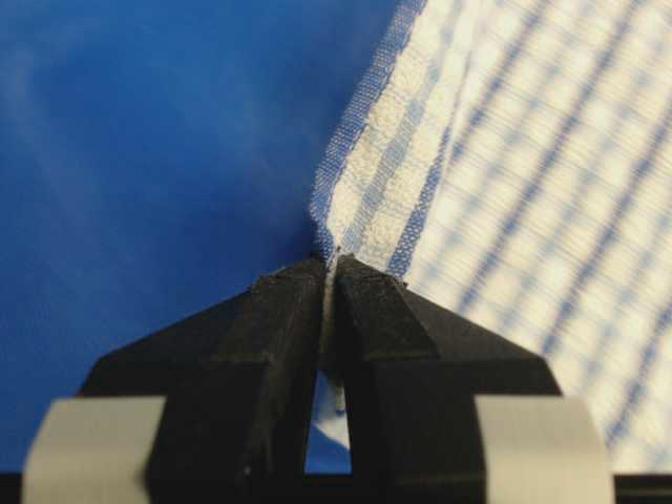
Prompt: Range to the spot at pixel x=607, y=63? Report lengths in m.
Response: 0.196 m

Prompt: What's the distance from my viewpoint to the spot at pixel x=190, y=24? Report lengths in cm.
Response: 19.6 cm

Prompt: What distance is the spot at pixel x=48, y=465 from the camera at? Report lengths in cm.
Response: 6.3 cm

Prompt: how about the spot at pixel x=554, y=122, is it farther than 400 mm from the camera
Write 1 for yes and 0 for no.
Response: 0

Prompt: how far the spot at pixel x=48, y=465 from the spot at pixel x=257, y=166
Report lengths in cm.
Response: 12.7 cm

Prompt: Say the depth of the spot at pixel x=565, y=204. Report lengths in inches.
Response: 7.2 in

